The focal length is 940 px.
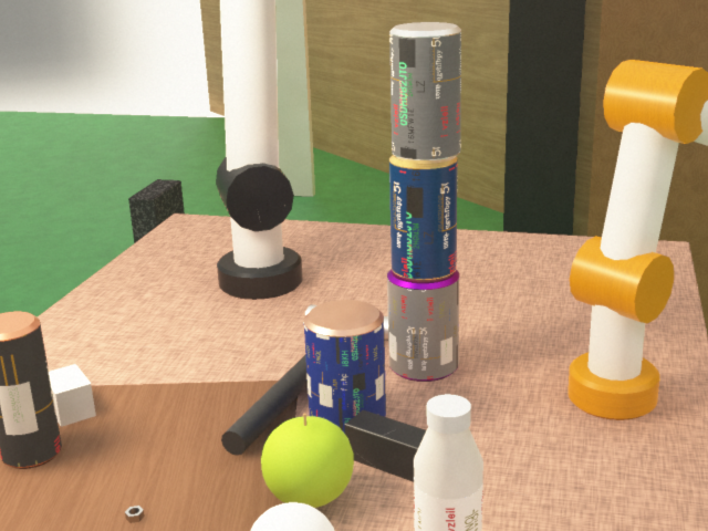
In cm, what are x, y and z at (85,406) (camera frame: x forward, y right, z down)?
(91.2, -26.0, 13.7)

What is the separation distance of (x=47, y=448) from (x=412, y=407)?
1.119ft

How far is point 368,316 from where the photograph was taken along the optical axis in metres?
0.856

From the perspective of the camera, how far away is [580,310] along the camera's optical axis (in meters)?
1.111

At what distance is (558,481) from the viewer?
796 millimetres

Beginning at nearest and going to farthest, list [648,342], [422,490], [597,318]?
1. [422,490]
2. [597,318]
3. [648,342]

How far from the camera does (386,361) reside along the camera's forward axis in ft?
3.311

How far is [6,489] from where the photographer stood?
2.664 ft

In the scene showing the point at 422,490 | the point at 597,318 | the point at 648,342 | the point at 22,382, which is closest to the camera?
the point at 422,490

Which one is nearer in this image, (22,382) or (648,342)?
(22,382)

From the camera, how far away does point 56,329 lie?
1.113 meters

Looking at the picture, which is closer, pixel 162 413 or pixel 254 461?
pixel 254 461

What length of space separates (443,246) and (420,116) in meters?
0.132

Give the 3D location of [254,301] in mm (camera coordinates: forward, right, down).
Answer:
(1168, -123, 45)

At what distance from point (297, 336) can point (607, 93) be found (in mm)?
444

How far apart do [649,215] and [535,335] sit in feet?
0.856

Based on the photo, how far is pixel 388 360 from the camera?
3.318 feet

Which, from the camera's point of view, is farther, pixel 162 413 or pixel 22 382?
pixel 162 413

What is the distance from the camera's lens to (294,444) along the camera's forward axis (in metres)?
0.743

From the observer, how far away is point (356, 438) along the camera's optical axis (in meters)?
0.824

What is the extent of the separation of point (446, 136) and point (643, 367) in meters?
0.295

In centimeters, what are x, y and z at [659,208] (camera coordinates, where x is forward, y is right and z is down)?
(83.4, 27.4, -5.1)

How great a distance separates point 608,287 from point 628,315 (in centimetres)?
3.2
